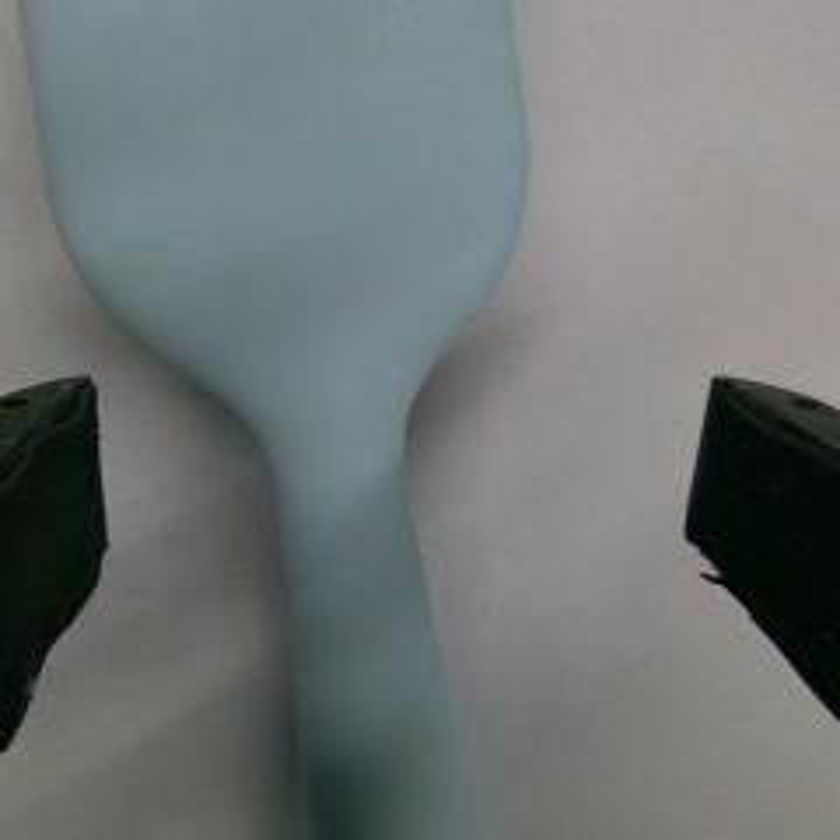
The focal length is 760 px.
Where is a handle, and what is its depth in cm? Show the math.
Pixel: (383, 761)
Edge pixels: (291, 656), (436, 634)
Apparent span = √((436 - 291)² + (656 - 634)²) = 147 px
Actual span ≈ 2.2 cm
Distance = focal length × actual span / apparent span = 760 × 2.2 / 147 = 11.4 cm
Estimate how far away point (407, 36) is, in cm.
10.9
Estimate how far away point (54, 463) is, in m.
0.09
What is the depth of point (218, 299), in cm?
10.9
